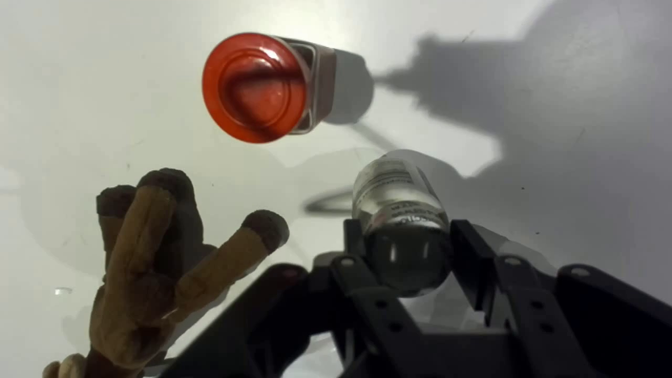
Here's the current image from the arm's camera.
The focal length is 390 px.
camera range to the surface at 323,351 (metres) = 0.281
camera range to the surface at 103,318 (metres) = 0.234
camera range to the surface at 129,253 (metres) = 0.242
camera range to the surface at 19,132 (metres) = 0.300
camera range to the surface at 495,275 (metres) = 0.121
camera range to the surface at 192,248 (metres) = 0.309
